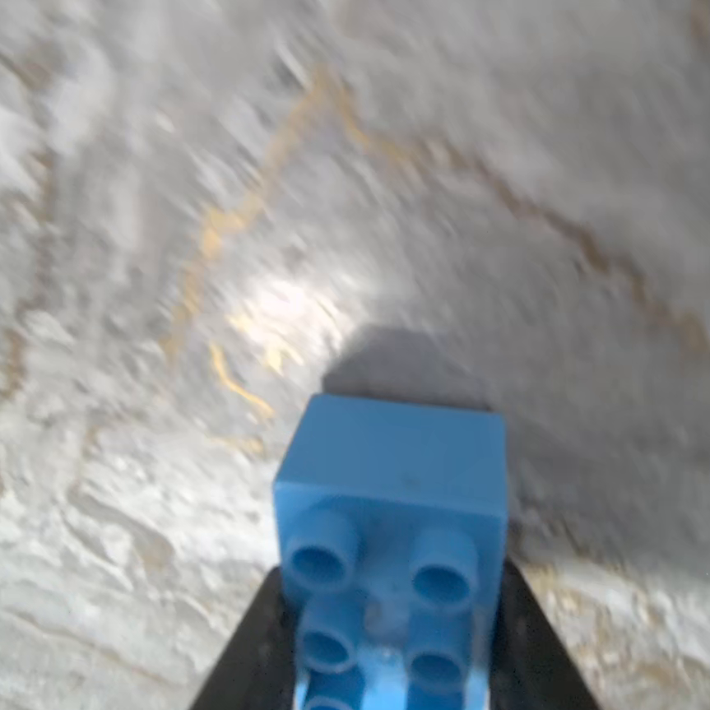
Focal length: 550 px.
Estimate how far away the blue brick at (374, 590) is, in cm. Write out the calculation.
Physical size ≈ 3.1 cm
Edge pixels: (285, 590), (498, 590)
Size in pixels = 498 − 285 = 213 px
Depth = focal length × physical size / size in pixels = 550 × 3.1 / 213 = 8.0 cm
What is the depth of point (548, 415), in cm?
8.9
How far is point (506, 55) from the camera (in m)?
0.070
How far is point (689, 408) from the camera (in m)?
0.084
